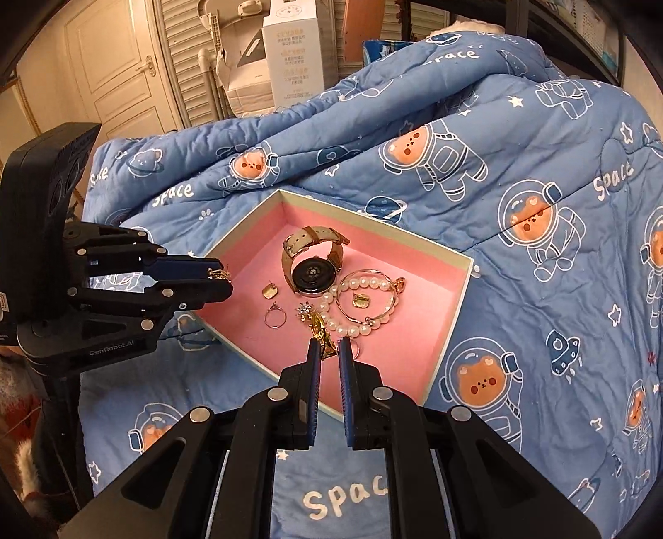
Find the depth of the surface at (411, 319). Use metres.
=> Roughly 0.204 metres.
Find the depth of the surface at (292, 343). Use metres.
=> Roughly 0.199 metres.
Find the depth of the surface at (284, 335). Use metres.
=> Roughly 0.203 metres.
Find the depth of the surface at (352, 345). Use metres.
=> Roughly 0.193 metres.
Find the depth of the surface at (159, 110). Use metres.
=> Roughly 1.284 metres.
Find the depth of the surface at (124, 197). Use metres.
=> Roughly 0.256 metres.
